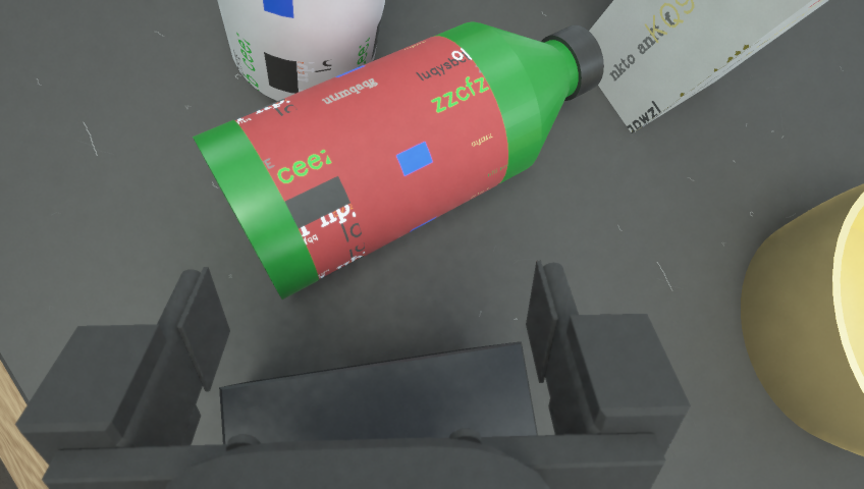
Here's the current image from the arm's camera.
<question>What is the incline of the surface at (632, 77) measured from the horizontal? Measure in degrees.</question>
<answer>90</answer>
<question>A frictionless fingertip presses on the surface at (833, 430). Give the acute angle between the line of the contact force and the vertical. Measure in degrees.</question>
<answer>81</answer>
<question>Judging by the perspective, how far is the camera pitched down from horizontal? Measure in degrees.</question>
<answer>72</answer>
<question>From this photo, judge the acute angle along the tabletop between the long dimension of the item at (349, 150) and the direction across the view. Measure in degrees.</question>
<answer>31</answer>
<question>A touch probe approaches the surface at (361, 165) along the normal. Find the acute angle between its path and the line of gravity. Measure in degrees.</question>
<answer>19</answer>
